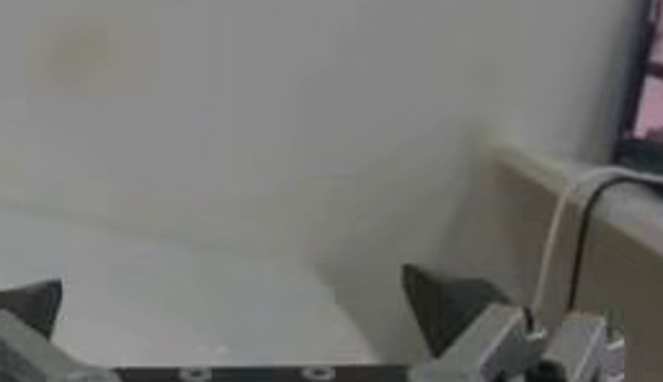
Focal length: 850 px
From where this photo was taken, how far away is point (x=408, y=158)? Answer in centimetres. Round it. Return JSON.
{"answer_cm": 81}

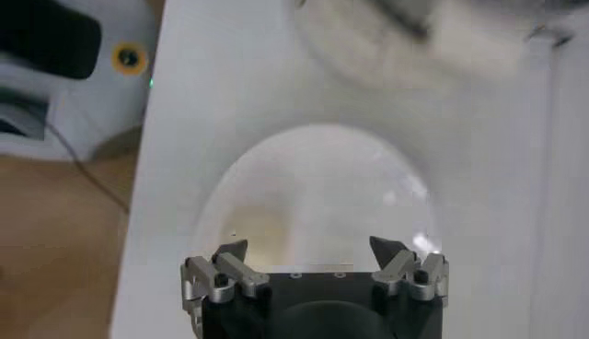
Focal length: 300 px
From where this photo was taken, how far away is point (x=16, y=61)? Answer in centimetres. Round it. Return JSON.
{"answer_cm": 72}

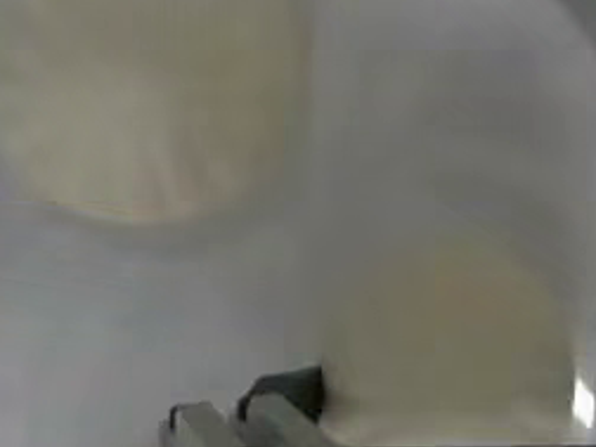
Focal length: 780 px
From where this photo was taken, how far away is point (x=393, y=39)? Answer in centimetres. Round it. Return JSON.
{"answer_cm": 22}

